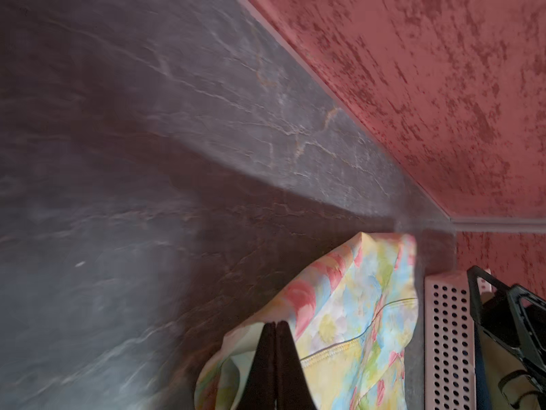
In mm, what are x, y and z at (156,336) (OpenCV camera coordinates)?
(-74, 78, 148)

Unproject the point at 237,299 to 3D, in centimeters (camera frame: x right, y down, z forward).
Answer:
(-2.9, 7.2, 18.8)

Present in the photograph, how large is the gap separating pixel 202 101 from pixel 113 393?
182 mm

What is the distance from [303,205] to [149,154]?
15.1 centimetres

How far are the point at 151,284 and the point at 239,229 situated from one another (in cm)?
7.2

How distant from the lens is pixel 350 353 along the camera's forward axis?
23.1 centimetres

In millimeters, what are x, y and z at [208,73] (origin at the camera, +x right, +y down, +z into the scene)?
(-50, -95, 178)

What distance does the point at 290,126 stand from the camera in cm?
23.6

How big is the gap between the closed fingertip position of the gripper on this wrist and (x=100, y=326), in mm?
104

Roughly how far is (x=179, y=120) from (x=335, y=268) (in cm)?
17.5

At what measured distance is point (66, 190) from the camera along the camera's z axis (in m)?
0.122

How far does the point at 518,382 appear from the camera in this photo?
1.144ft

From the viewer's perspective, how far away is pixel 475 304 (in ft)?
1.074

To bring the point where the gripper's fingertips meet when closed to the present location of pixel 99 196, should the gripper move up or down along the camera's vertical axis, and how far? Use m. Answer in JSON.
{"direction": "up", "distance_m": 0.054}

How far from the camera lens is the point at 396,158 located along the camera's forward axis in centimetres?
45.4

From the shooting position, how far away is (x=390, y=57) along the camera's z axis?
254 mm

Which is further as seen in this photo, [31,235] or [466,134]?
[466,134]

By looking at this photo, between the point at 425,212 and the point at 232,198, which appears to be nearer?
the point at 232,198

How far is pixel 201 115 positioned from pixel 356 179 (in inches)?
8.96

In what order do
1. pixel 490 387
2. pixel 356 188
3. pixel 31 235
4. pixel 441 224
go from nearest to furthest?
pixel 31 235
pixel 356 188
pixel 490 387
pixel 441 224

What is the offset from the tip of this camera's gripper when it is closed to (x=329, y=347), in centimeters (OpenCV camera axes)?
(5.2, 7.4, 11.9)

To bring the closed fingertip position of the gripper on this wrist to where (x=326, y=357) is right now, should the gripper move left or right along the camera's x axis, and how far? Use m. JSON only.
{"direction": "right", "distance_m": 0.048}

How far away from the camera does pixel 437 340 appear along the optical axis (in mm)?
462

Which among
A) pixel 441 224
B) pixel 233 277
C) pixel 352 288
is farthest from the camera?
pixel 441 224

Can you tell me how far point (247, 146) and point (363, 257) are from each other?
0.589ft

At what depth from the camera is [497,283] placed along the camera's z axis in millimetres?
316

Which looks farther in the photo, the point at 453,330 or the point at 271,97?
the point at 453,330
